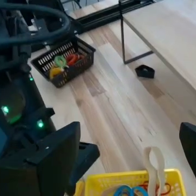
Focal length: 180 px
Straight-line distance, gripper fingertips to the yellow tray seen at [129, 182] (inches)? Just the number.
9.2

